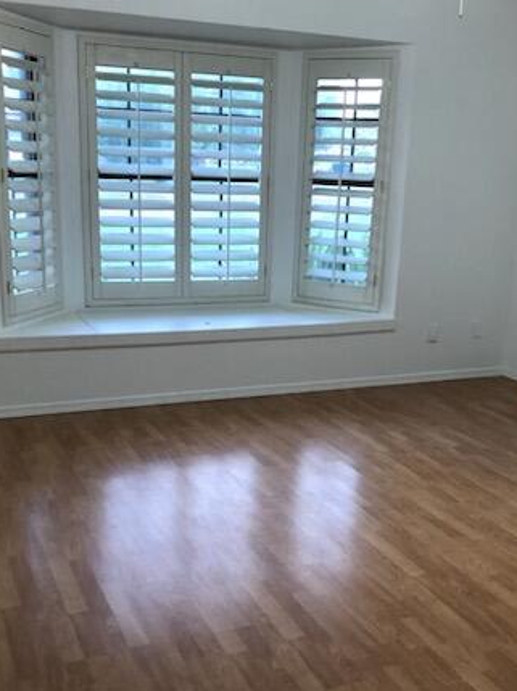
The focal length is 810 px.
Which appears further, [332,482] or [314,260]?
[314,260]

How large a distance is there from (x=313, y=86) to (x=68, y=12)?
1.68 metres

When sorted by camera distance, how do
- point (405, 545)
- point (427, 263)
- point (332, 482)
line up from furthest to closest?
point (427, 263) → point (332, 482) → point (405, 545)

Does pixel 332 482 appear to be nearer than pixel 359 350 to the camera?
Yes

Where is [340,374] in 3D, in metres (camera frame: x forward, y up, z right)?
(5.27, -0.19, 0.54)

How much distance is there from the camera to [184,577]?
278 cm

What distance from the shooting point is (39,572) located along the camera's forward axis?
110 inches

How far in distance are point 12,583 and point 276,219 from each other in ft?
11.1

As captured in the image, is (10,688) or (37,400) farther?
(37,400)

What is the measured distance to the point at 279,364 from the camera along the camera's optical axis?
5.06 meters

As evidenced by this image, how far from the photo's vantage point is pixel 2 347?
437cm

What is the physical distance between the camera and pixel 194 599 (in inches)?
104

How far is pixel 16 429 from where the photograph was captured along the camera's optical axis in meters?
4.29

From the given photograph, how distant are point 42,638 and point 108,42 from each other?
363 cm

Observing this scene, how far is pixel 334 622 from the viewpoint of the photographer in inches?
99.4

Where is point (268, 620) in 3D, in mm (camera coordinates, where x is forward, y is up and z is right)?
(2519, -881, 31)

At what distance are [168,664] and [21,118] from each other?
3.24 metres

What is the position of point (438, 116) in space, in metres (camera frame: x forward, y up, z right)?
(5.17, 1.43, 1.13)

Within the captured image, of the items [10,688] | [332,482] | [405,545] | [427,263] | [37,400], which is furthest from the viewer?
[427,263]

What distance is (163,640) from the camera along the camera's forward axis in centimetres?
240

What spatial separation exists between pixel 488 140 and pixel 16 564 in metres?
4.05

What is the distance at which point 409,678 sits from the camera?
2.25m

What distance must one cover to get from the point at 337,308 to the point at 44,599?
3333mm
